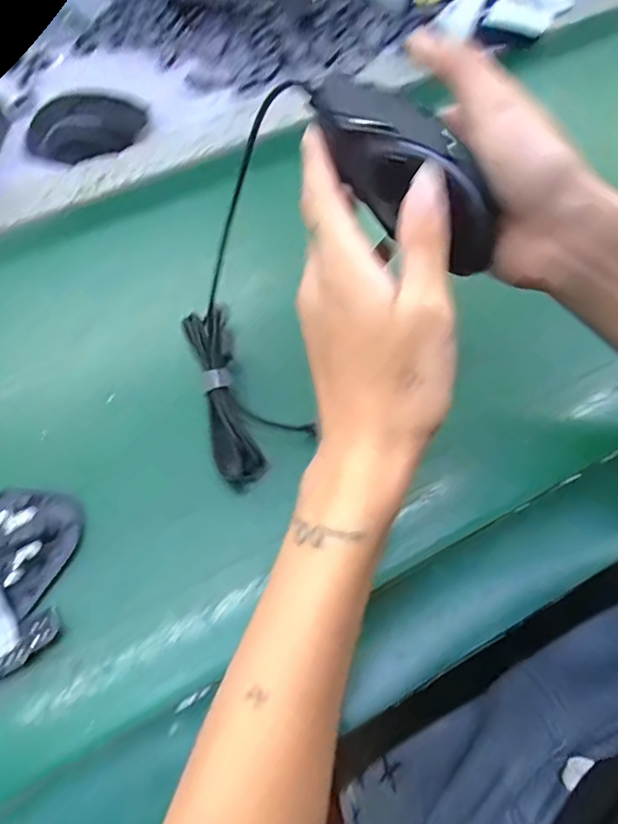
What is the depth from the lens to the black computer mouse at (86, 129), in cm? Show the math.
Edge pixels: (27, 129), (145, 129)
Actual size across the view ≈ 11.1 cm
Size in pixels = 145 - 27 = 118 px
Focal length ≈ 510 px
Depth = focal length · actual size / size in pixels = 510 · 11.1 / 118 = 48.0 cm
